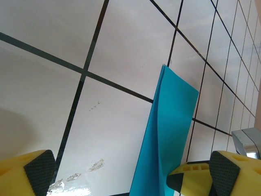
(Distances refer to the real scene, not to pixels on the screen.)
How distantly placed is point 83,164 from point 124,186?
2.25 inches

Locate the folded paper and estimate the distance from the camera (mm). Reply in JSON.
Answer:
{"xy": [171, 123], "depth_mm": 210}

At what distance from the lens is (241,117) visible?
460 millimetres

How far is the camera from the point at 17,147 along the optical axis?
97 millimetres

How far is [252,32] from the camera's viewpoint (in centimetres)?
48.0

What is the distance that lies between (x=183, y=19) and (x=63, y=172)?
221 mm

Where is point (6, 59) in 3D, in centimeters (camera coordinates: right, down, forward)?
(-7.0, -2.2, 9.0)

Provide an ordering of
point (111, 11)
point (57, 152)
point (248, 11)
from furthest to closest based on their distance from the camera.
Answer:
point (248, 11)
point (111, 11)
point (57, 152)

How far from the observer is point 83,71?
122 mm

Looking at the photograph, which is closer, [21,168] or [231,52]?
[21,168]

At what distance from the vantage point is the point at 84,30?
0.396 feet

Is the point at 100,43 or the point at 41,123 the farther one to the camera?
the point at 100,43

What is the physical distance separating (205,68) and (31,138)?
262 mm

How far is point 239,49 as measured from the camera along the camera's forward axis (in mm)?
399

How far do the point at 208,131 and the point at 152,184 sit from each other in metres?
0.165

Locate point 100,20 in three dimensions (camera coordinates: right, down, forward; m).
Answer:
(-0.023, -0.063, 0.129)

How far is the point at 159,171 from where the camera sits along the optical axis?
0.647ft

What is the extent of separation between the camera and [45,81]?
0.344 feet
